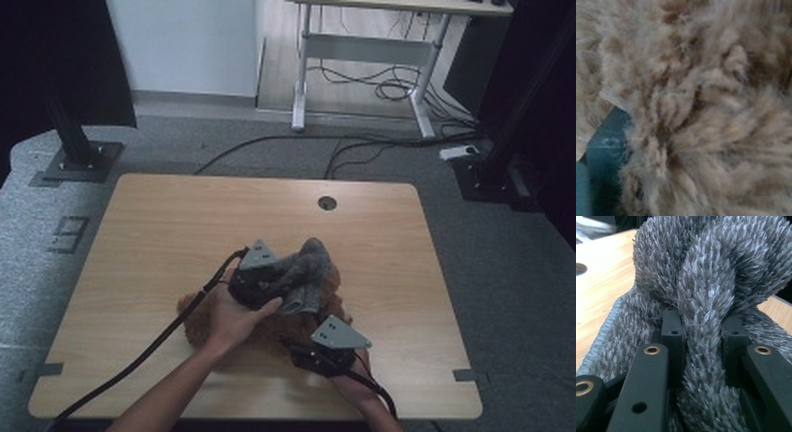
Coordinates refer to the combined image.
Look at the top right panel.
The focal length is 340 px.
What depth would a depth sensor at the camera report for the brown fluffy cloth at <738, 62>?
around 0.068 m
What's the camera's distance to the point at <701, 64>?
around 0.072 m
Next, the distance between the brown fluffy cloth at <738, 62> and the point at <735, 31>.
around 0.007 m
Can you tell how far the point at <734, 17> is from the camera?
around 0.069 m
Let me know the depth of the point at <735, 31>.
around 0.069 m
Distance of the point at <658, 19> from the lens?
around 0.076 m
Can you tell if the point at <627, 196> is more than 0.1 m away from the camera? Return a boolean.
false
